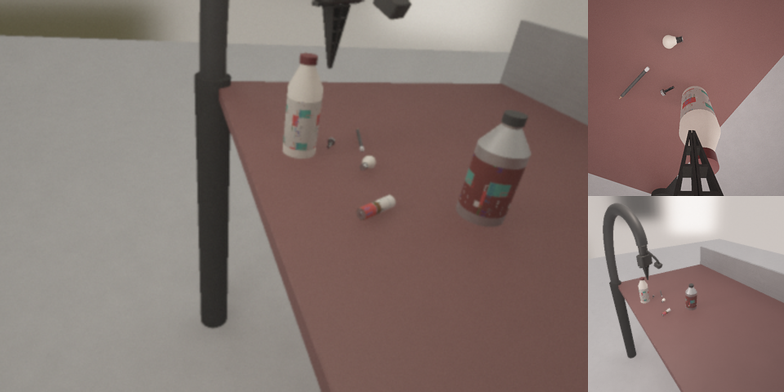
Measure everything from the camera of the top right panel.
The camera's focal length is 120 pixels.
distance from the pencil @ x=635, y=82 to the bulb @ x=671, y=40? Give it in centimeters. 11.5
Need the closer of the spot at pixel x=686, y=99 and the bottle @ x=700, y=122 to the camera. bottle @ x=700, y=122
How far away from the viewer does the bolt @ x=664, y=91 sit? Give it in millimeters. 263
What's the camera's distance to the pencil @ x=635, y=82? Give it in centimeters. 25.7
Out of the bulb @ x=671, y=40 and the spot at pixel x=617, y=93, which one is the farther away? spot at pixel x=617, y=93
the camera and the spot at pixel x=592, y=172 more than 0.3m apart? Yes
